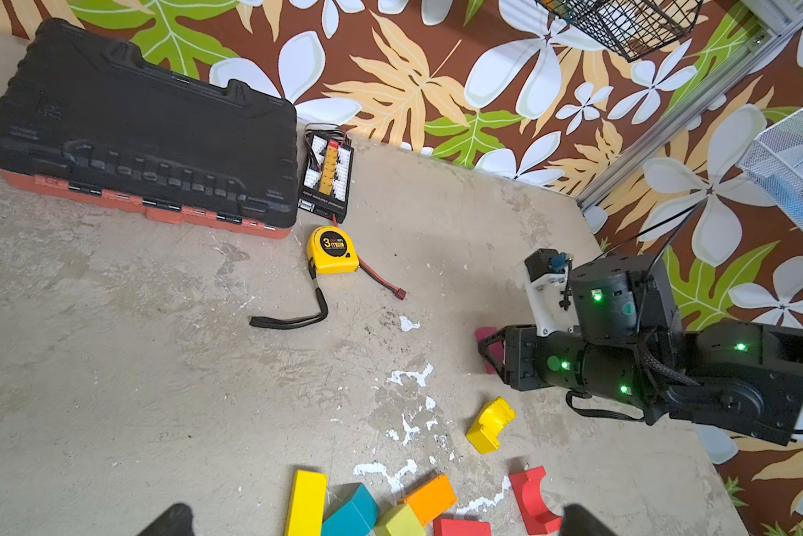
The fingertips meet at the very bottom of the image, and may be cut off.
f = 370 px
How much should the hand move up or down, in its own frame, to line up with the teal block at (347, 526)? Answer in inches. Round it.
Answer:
down: 8 in
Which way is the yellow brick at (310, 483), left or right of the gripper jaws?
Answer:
left
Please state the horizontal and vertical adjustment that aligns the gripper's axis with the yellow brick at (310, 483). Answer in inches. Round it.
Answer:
left: 2 in, then down: 7 in
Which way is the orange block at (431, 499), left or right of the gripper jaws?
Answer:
right
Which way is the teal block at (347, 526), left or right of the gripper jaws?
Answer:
left
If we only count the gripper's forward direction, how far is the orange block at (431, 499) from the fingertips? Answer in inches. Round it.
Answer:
about 7 in
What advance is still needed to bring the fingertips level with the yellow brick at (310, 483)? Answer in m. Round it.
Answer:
about 0.17 m
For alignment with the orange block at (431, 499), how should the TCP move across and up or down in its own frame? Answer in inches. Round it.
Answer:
right: 2 in, then down: 9 in
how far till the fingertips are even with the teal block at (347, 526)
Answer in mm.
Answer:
about 148 mm
